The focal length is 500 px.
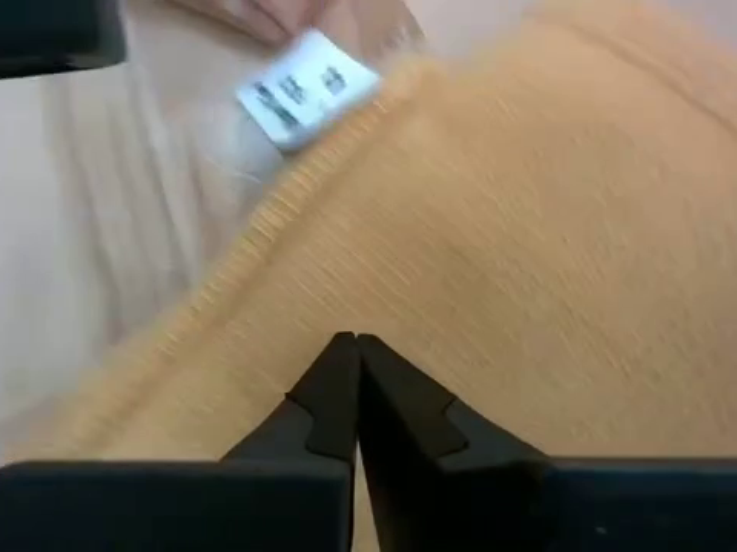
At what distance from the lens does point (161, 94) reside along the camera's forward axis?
174 millimetres

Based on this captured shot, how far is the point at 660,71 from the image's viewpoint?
14.0 centimetres

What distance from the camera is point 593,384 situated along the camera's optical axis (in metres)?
0.122

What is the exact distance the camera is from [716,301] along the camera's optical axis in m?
0.122

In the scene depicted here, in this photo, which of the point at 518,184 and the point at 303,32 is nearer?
the point at 518,184

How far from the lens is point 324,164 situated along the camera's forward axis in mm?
149

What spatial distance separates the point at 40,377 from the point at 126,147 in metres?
0.084

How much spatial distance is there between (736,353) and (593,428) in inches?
1.38

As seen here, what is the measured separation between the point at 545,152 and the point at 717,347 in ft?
0.204

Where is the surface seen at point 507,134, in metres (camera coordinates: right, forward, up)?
(0.038, 0.144, 0.040)

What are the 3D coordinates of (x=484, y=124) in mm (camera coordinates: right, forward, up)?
(33, 146, 43)

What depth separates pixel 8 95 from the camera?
0.192 m

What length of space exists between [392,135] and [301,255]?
4.5 cm

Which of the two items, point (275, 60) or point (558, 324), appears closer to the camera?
point (558, 324)

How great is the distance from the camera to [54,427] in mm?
145

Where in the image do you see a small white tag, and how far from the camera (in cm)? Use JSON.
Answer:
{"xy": [306, 89], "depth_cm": 16.1}

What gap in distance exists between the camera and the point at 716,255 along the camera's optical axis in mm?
125
